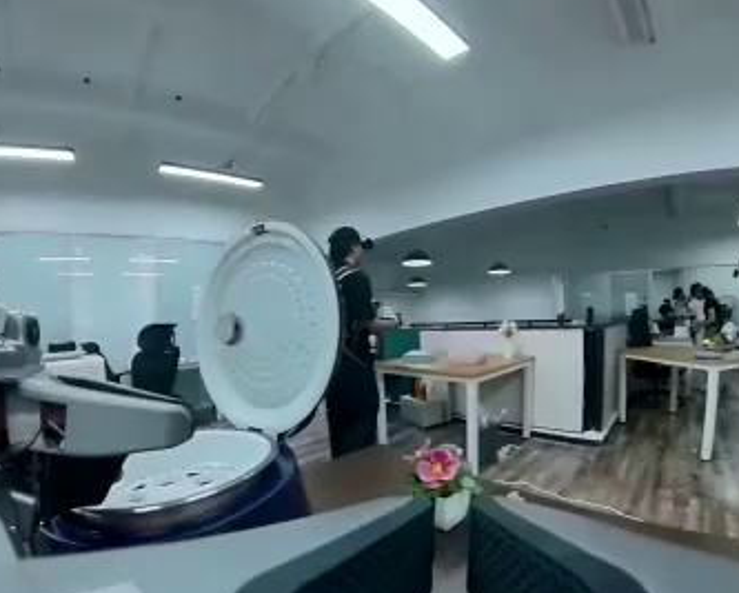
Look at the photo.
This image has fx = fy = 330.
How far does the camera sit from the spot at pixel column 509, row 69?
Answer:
2.76 m
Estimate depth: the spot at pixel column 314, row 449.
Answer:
2.93 m
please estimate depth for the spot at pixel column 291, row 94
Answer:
3.65 m
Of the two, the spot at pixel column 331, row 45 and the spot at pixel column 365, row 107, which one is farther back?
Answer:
The spot at pixel column 365, row 107
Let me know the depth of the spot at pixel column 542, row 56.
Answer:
2.50 m
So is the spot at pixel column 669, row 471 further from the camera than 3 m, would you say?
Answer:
No
